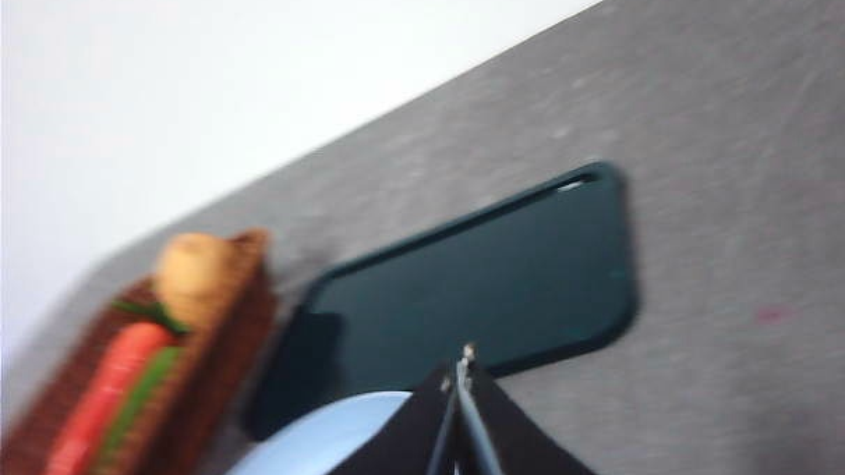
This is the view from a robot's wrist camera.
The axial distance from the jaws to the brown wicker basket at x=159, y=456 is 7.6 in.
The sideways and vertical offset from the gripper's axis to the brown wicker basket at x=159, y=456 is 6.8 in left and 6.6 in down.
